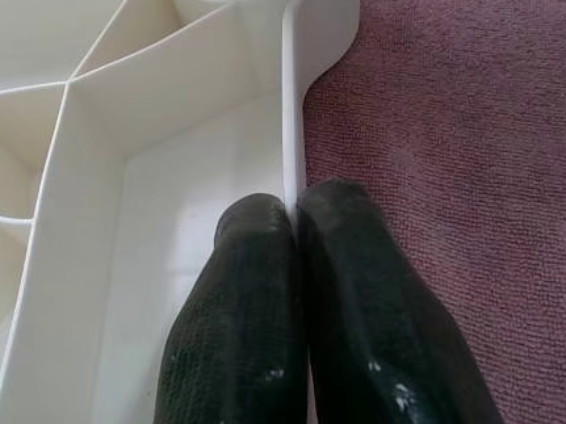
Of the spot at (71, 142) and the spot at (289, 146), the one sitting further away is the spot at (71, 142).
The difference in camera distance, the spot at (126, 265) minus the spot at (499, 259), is 2.2 centimeters.
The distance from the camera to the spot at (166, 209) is 14.7 centimeters.
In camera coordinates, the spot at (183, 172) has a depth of 15.2 centimeters.
